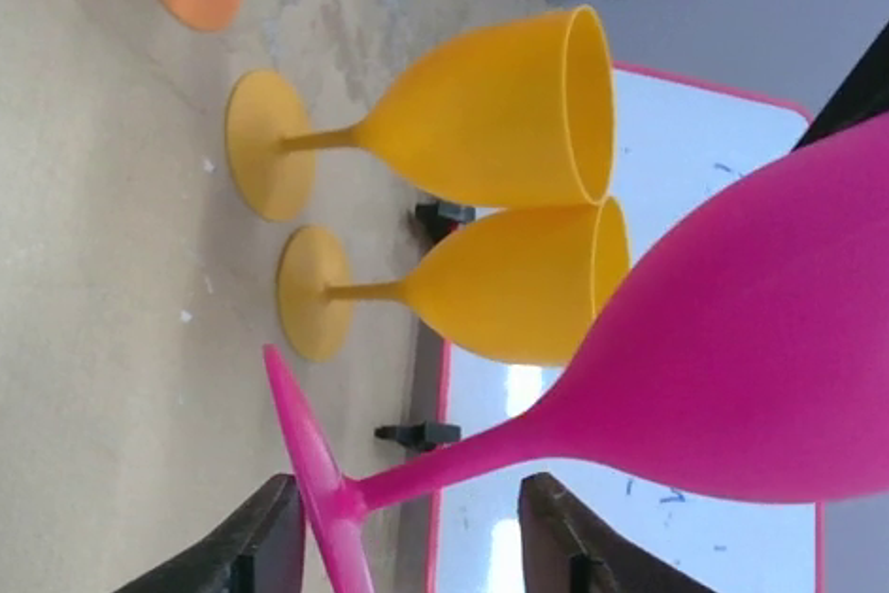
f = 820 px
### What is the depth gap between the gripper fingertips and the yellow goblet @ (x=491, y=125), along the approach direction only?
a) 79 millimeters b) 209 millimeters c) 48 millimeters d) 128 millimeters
b

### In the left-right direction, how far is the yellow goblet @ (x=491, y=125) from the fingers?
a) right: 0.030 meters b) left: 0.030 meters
a

